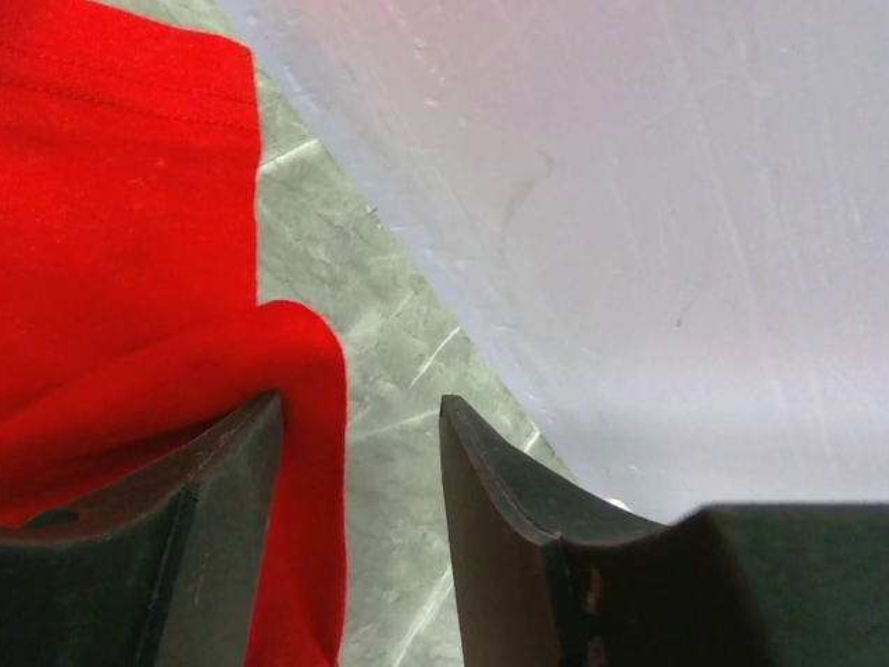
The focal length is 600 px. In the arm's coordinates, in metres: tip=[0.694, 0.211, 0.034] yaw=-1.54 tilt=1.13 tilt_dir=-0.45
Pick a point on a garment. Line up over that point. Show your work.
Garment: pixel (27, 325)
Going straight down, the gripper lands at: (320, 404)
Offset right in the picture ≈ -0.070 m
Offset up in the picture ≈ 0.017 m
Picture right, in the arm's axes = (cos(yaw), sin(yaw)) = (cos(-1.54), sin(-1.54)) = (0.031, -1.000)
Picture up, in the arm's axes = (-sin(yaw), cos(yaw)) = (1.000, 0.031)
Move = offset right × picture right + offset up × picture up = -0.070 × (0.031, -1.000) + 0.017 × (1.000, 0.031) = (0.015, 0.071) m
Target = tip + move = (0.694, 0.211) + (0.015, 0.071) = (0.709, 0.282) m
Distance to move = √(0.015² + 0.071²) = 0.073 m
Already lined up (within 0.02 m)? 0.073 ≥ 0.02, so no
